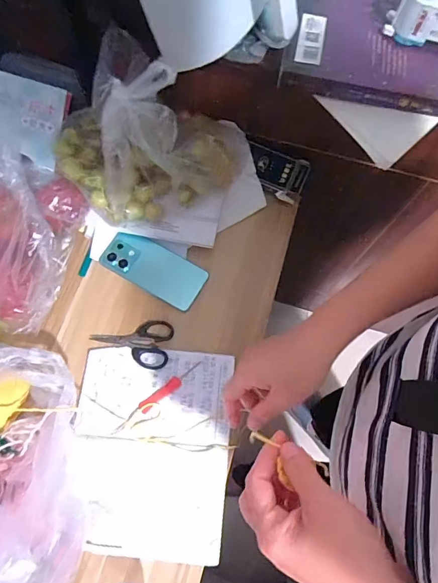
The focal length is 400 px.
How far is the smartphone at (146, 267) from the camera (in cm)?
62.5
